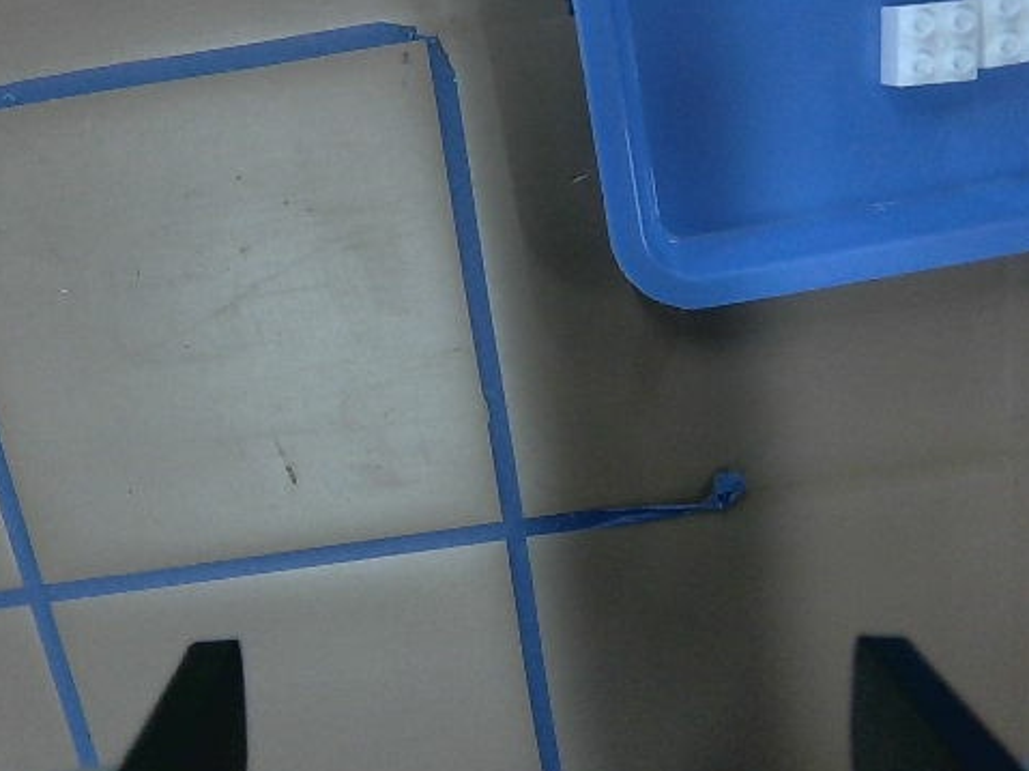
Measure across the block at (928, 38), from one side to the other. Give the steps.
Actual size ≈ 3.1 cm
Edges: (925, 5), (933, 82)
Apparent size = √((933 - 925)² + (82 - 5)²) = 77 px
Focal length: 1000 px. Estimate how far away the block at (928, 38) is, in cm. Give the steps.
Distance = focal length · actual size / apparent size = 1000 · 3.1 / 77 = 40.3 cm
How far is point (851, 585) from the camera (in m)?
0.490
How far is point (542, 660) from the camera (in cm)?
50.3
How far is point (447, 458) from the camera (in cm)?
47.4
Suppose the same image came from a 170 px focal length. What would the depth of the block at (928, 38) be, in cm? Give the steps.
Distance = focal length · actual size / apparent size = 170 · 3.1 / 77 = 6.8 cm
